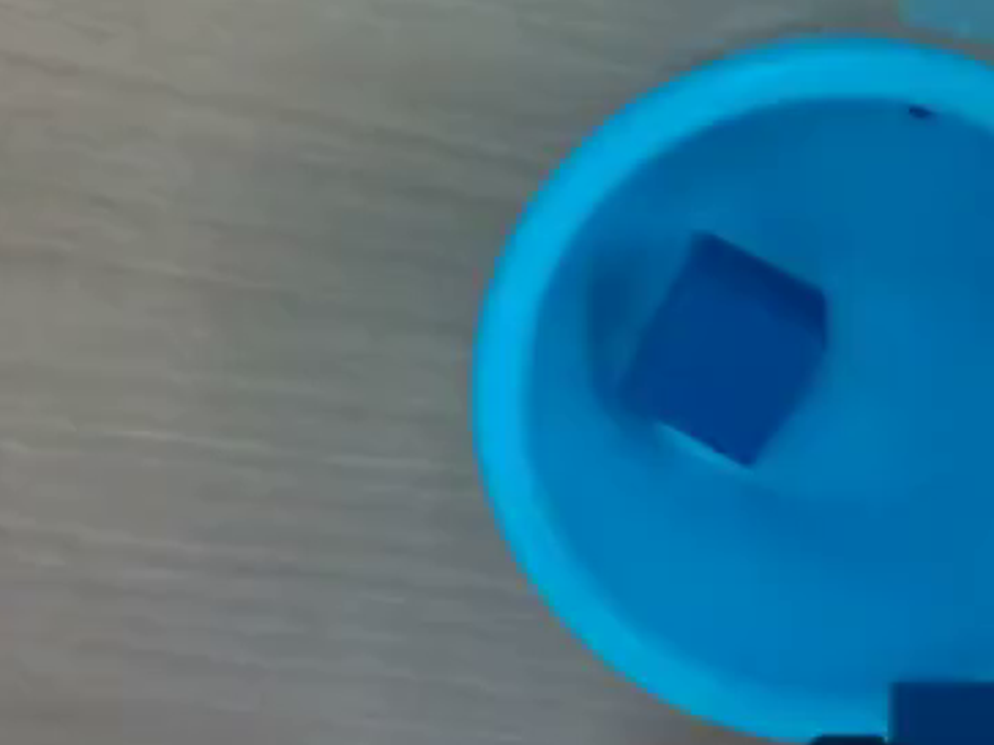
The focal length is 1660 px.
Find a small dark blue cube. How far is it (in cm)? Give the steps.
Location: (730, 350)
Edge pixels: (686, 433), (773, 265)
Apparent size = sqrt((773 - 686)^2 + (433 - 265)^2) = 189 px
Actual size ≈ 3.3 cm
Depth = focal length * actual size / apparent size = 1660 * 3.3 / 189 = 29.0 cm
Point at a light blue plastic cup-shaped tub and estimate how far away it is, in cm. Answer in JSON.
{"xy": [978, 500], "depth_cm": 27.9}
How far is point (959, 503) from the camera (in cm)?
28.2
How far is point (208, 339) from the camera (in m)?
0.305
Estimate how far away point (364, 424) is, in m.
0.307
